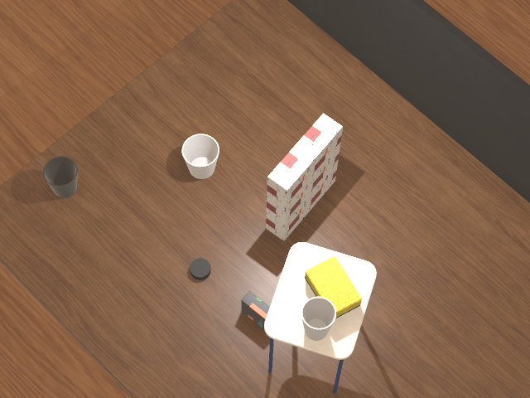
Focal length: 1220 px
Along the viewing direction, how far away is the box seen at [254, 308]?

About 8.8 ft.

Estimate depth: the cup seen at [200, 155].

Estimated at 9.6 ft.

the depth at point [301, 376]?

Around 8.8 ft.

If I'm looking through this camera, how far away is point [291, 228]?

About 9.3 ft.

